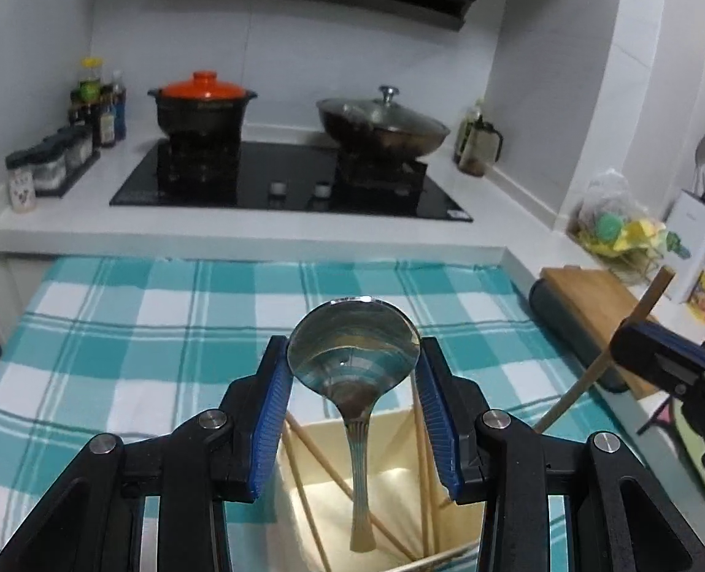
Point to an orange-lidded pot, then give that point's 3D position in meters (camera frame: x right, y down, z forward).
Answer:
(203, 108), at (-0.300, -0.349, 0.654)

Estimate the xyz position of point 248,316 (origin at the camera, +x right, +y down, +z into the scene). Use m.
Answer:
(-0.147, 0.044, 0.523)

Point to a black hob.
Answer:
(288, 187)

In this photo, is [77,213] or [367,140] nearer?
[77,213]

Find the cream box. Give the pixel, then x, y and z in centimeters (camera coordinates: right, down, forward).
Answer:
(315,569), at (-2.2, 17.3, 18.2)

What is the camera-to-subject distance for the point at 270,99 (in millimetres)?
982

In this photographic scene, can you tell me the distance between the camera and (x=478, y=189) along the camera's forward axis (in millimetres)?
1008

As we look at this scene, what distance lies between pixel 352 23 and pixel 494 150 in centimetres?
57.1

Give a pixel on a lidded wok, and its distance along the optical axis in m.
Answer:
(383, 129), 0.707 m

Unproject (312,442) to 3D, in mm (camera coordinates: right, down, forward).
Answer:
(-29, 117, 263)

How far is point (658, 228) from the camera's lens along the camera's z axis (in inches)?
24.95

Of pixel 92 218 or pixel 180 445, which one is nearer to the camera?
pixel 180 445

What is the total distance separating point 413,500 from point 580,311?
1.337 ft

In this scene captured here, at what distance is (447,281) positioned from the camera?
0.684 m

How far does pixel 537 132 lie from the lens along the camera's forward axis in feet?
2.916

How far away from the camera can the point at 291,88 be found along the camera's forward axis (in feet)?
3.202

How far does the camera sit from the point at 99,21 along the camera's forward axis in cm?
68.4

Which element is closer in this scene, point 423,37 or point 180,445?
point 180,445

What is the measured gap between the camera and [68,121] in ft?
2.290

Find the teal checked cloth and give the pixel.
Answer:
(140, 336)

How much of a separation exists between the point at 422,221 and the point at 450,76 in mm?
624

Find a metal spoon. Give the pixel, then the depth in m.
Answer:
(355, 357), 0.091 m

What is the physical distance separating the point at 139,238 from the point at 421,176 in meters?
0.633
